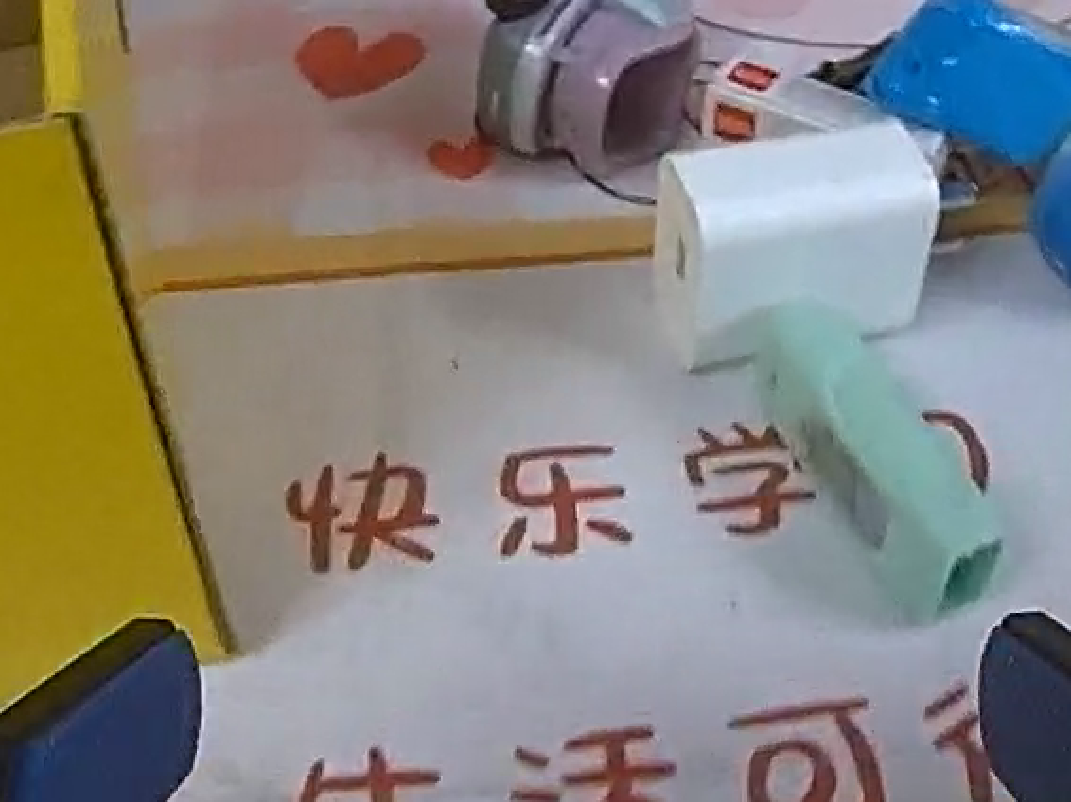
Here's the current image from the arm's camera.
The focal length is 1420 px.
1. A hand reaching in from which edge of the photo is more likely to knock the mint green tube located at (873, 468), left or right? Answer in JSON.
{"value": "right"}
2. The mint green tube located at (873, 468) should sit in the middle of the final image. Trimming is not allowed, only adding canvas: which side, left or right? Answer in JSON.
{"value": "right"}
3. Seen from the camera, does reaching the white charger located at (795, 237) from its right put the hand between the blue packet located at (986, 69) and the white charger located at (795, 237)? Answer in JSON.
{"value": "yes"}
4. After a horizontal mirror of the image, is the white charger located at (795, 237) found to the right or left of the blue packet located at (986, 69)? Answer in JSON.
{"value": "right"}
